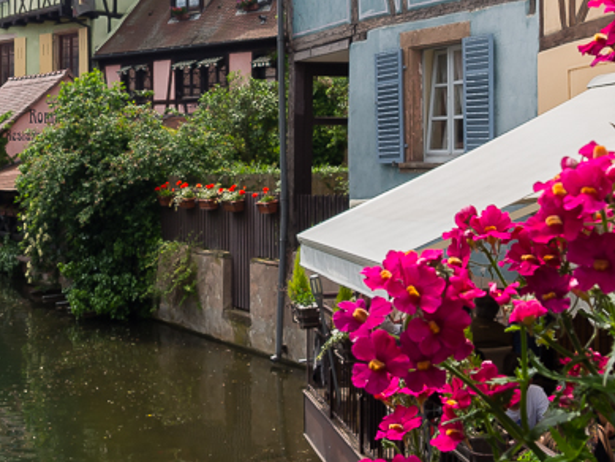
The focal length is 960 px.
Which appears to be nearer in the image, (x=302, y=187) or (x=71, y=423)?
(x=71, y=423)

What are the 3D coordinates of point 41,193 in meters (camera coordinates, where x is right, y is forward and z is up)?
(-4.85, 17.23, 0.68)

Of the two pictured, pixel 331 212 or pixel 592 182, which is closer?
pixel 592 182

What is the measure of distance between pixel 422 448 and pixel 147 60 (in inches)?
800

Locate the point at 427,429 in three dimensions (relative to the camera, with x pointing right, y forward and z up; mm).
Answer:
(686, 5670, -1141)

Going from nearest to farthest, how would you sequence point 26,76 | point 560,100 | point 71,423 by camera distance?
point 560,100 < point 71,423 < point 26,76

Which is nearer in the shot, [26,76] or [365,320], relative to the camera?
[365,320]

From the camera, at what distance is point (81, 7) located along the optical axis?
25737 mm

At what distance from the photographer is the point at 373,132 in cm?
1132

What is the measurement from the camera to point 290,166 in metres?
13.0

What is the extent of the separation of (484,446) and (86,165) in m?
13.0

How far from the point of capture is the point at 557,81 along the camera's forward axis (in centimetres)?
870

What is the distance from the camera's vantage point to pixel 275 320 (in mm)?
13118

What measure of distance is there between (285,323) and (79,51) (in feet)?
52.5

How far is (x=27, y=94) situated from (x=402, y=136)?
743 inches

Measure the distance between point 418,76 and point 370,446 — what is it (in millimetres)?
5261

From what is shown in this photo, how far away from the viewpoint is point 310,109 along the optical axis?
520 inches

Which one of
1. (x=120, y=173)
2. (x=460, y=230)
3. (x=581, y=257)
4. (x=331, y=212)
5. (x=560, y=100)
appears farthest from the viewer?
(x=120, y=173)

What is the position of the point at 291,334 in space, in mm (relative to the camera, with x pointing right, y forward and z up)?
(-219, 12860, -1371)

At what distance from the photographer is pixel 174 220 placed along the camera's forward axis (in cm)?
1608

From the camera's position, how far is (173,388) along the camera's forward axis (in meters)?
11.9

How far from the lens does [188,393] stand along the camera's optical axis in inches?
458

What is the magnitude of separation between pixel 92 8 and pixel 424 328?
25375mm
